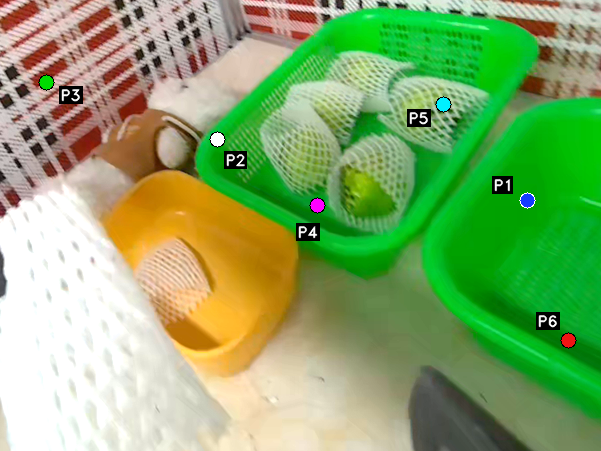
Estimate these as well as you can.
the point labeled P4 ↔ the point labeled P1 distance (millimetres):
204
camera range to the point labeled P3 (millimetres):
669
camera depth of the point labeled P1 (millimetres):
510
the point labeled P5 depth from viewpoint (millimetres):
557
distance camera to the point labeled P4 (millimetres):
575
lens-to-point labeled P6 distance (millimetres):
454
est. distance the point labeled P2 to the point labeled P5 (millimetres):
260
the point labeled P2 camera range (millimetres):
544
